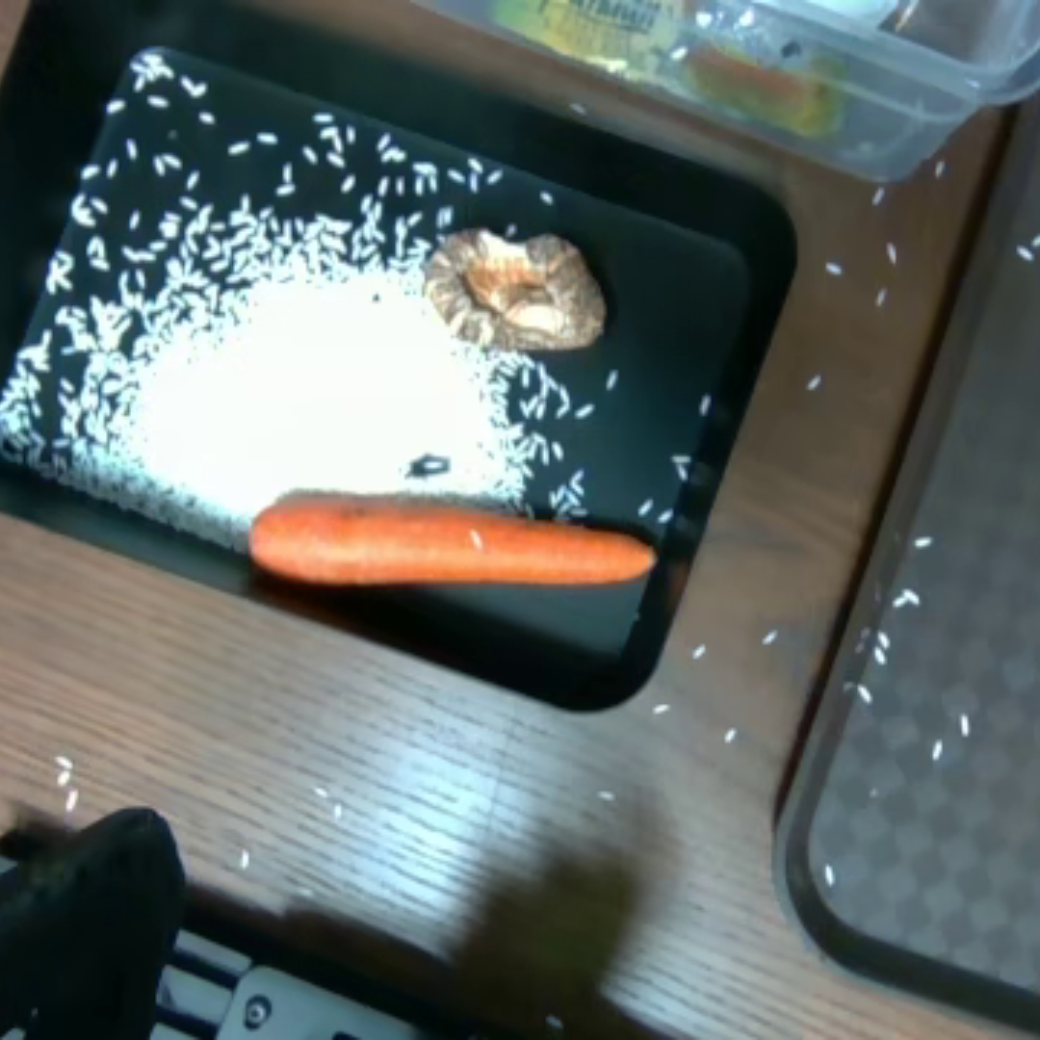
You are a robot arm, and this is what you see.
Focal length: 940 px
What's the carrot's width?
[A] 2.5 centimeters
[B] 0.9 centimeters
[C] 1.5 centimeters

[A] 2.5 centimeters

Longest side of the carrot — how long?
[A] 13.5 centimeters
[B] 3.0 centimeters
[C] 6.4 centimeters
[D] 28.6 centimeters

[A] 13.5 centimeters

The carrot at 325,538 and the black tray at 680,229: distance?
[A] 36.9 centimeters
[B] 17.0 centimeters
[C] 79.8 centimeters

[B] 17.0 centimeters

